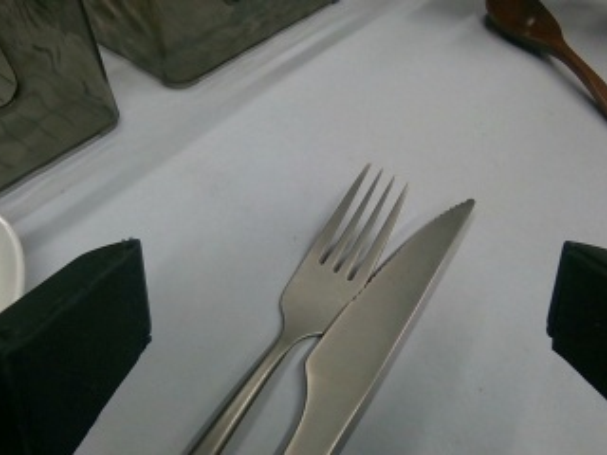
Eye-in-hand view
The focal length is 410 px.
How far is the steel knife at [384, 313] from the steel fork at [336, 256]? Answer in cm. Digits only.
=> 2.7
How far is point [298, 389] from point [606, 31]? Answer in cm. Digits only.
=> 32.6
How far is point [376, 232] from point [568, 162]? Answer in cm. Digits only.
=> 11.0
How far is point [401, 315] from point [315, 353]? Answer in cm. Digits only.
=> 3.2
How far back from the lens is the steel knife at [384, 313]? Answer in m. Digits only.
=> 0.136
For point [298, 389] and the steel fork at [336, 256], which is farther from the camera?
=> steel fork at [336, 256]
